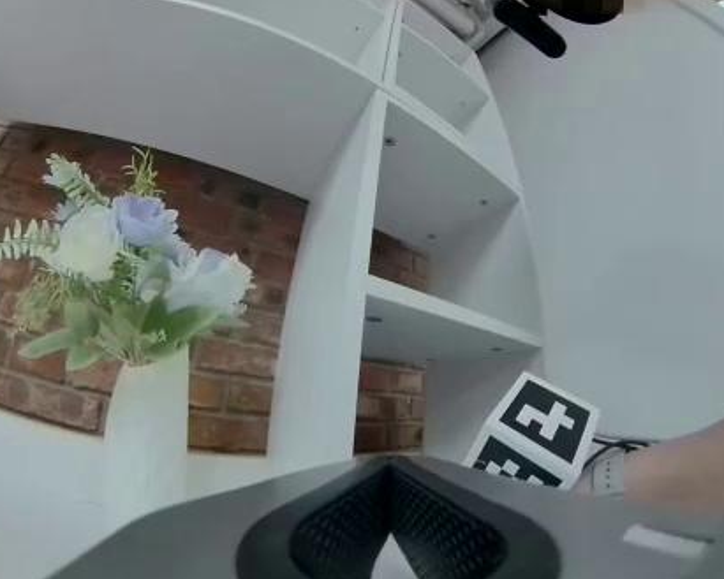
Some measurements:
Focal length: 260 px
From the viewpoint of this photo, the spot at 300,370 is 239 mm away.
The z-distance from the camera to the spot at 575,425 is 121 mm.
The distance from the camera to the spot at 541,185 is 718 mm.
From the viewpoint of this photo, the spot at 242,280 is 229 mm away.
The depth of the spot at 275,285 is 470 mm.
